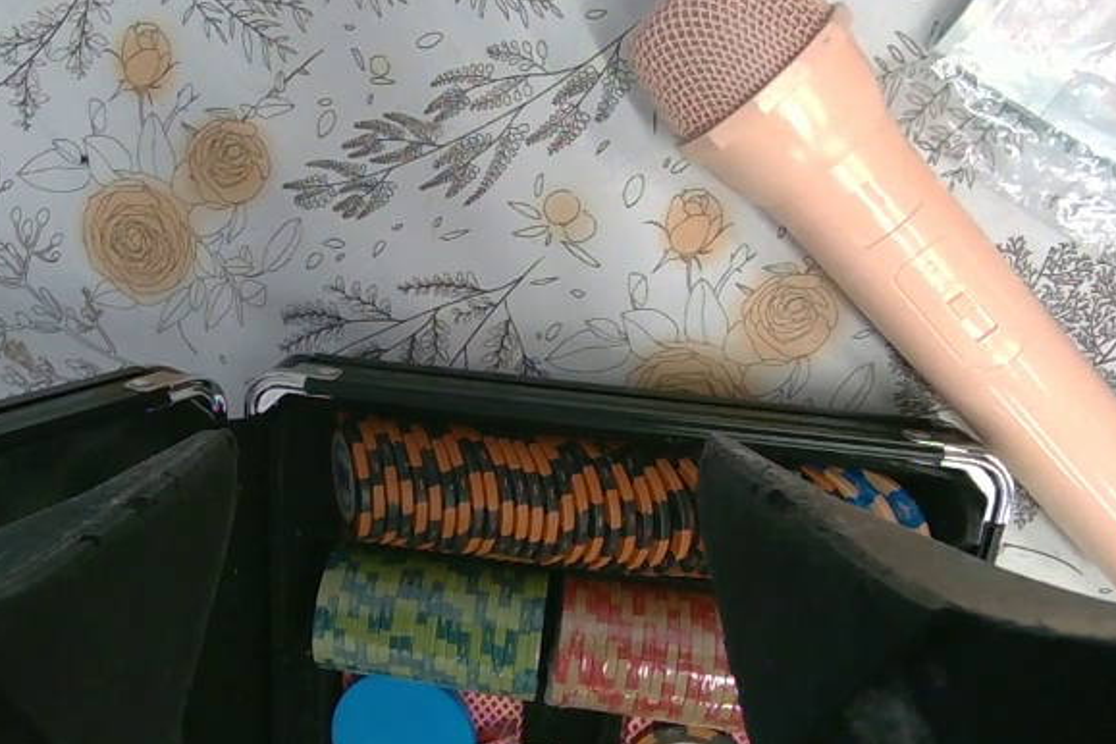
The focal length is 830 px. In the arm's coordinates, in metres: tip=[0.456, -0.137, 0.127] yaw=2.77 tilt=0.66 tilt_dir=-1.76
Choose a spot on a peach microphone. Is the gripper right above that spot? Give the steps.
Peach microphone: at (748, 60)
Spot straight below the gripper: (516, 323)
Error right in the picture: about 0.056 m
Error up in the picture: about 0.072 m
Picture right, in the arm's axes = (cos(yaw), sin(yaw)) = (cos(2.77), sin(2.77)) = (-0.932, 0.363)
Picture up, in the arm's axes = (-sin(yaw), cos(yaw)) = (-0.363, -0.932)
Move = error right * picture right + error up * picture up = 0.056 * (-0.932, 0.363) + 0.072 * (-0.363, -0.932) = (-0.078, -0.047) m
New position = tip + move = (0.456, -0.137) + (-0.078, -0.047) = (0.378, -0.184) m
Distance to move = sqrt((-0.078)^2 + (-0.047)^2) = 0.091 m
Lined up (within 0.02 m)? 0.091 >= 0.02, so no
